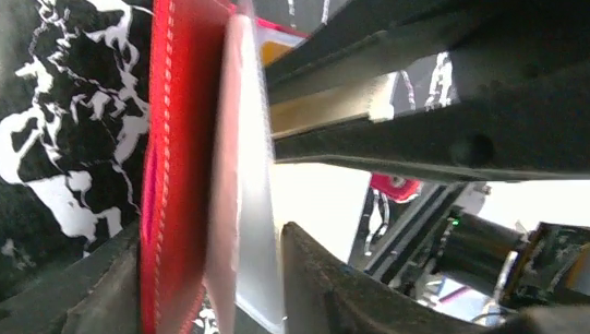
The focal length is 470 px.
What's the camera depth reading for point [521, 307]? In centimeters, please. No need to be exact. Number only.
40
What's the camera depth reading for point [310, 52]? In centimeters, please. No need to be exact. Number only.
13
Distance from point [384, 164] to point [342, 323]? In centimeters, please. No need to be exact. Number only.
6
What is the distance between the camera and point [342, 323]? In centimeters, please. No need to be exact. Number only.
8
camera to point [384, 164] longer than camera to point [517, 94]?
yes
Could you estimate how far point [428, 151] is from the camera? In centimeters, please. No need to be exact. Number only.
12
